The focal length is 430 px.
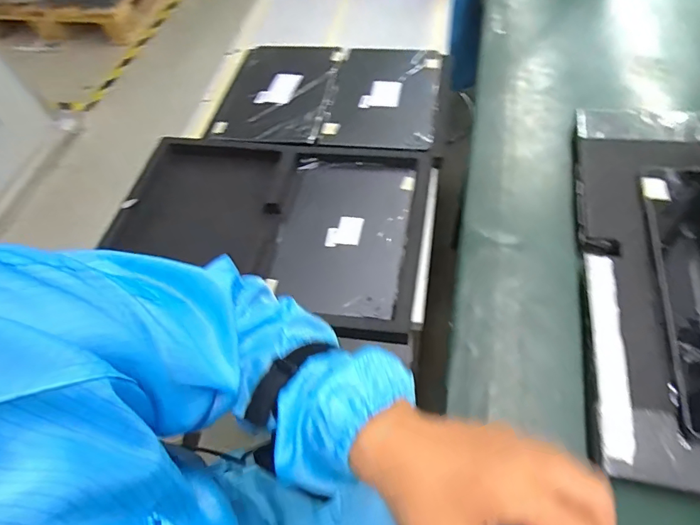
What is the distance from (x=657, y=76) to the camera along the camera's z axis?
519mm

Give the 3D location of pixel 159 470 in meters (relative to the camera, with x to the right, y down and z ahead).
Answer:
(-0.095, 0.104, 0.228)

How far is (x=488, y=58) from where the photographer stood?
58.5 cm

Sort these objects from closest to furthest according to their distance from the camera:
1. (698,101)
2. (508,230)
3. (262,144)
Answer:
(508,230), (698,101), (262,144)

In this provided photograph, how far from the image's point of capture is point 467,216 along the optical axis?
0.46 m

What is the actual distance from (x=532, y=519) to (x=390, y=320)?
29.2cm

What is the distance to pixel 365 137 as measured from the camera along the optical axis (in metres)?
0.66

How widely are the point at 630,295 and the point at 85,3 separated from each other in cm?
210.8

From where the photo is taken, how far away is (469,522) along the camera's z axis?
23.1 cm

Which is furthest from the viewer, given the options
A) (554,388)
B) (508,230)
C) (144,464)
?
(508,230)

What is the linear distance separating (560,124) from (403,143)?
0.22 meters

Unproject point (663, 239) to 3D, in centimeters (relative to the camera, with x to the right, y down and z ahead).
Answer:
(28.0, -2.1, 36.4)

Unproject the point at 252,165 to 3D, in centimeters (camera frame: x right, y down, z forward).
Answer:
(-14.3, -14.4, 66.3)

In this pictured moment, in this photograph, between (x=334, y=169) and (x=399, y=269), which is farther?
(x=334, y=169)

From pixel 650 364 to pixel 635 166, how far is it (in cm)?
20.3

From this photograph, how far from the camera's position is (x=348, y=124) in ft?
2.23

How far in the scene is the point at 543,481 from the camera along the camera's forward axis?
0.755 ft

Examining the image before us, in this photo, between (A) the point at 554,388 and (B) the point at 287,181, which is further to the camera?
(B) the point at 287,181

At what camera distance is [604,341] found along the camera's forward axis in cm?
33.6

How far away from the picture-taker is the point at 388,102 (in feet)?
2.31

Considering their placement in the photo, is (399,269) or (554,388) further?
(399,269)

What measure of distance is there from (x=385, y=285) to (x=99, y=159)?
4.481ft

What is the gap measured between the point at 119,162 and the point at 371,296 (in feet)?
4.40
